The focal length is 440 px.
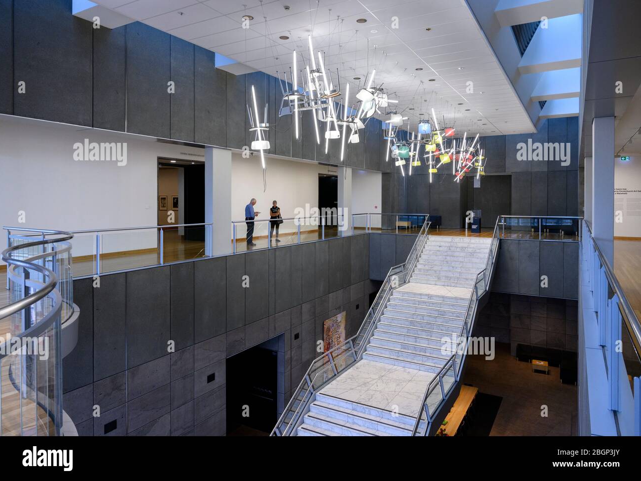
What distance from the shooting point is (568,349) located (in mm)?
16864

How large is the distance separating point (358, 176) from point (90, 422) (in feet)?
51.5

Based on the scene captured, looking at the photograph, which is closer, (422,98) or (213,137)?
(213,137)

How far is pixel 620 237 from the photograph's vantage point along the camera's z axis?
18.3 metres

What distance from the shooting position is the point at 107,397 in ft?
24.3

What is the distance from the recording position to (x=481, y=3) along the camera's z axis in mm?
7466

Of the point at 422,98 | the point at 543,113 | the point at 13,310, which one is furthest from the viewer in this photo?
the point at 543,113

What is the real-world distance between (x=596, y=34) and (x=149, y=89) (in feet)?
25.6

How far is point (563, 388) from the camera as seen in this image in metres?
14.9

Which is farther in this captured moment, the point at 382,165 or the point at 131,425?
the point at 382,165

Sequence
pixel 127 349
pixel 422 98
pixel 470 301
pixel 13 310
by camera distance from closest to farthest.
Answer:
pixel 13 310 → pixel 127 349 → pixel 470 301 → pixel 422 98

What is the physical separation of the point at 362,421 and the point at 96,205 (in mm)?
7551

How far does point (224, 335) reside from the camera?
393 inches

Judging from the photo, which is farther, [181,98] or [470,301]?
[470,301]

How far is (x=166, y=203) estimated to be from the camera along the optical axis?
15.2 meters

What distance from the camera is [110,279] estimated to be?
7.46 meters

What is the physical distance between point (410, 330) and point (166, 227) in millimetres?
6804

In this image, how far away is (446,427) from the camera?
12.0 metres

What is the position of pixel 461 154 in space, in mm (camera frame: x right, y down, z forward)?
(4437, -2715, 13706)

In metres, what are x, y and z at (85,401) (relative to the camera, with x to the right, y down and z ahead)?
(-3.79, 2.59, 7.05)

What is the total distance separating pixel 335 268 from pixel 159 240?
712cm

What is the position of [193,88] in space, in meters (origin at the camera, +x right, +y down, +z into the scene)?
(-2.84, -3.40, 9.78)

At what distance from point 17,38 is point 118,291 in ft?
13.9
